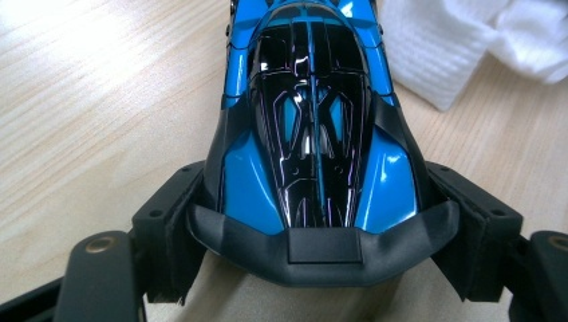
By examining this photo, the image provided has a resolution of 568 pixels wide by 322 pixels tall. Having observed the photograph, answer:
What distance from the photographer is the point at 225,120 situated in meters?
0.086

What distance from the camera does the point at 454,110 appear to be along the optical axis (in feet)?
0.433

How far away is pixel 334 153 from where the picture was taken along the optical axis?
0.078 m

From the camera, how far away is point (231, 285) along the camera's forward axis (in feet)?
0.311

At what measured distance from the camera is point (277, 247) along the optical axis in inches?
2.49

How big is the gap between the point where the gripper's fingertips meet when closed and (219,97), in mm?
59

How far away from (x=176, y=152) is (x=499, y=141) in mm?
137

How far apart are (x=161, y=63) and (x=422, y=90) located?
0.128 meters

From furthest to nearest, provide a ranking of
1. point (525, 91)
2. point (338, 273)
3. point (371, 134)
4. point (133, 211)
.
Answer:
point (525, 91) → point (133, 211) → point (371, 134) → point (338, 273)

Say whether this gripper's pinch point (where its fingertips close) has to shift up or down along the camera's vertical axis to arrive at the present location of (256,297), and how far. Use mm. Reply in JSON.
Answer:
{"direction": "down", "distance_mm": 36}

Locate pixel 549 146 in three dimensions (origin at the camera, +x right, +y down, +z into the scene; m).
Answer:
(0.113, -0.006, 0.123)

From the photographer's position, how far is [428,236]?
0.063 meters

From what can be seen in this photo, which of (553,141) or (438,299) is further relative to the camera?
(553,141)

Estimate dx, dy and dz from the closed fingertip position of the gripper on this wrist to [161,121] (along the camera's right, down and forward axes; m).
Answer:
(-0.064, -0.025, 0.014)

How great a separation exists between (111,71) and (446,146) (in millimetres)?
160

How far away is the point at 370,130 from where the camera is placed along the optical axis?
0.082 metres

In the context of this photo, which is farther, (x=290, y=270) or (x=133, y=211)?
(x=133, y=211)

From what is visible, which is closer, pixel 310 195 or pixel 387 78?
pixel 310 195

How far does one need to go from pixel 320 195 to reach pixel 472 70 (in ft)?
0.317

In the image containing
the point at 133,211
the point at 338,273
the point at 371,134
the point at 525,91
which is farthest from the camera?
the point at 525,91

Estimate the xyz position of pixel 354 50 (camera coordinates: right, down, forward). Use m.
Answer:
(0.023, -0.036, 0.093)

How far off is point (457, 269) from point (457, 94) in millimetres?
89

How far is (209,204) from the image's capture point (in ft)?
0.239

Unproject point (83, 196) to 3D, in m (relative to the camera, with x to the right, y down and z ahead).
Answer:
(-0.076, 0.013, 0.110)

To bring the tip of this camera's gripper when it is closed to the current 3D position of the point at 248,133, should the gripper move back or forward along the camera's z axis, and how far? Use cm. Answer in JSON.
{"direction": "back", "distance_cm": 3.1}

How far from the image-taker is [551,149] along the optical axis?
12.2 cm

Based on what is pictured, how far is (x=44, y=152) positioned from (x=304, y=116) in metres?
0.112
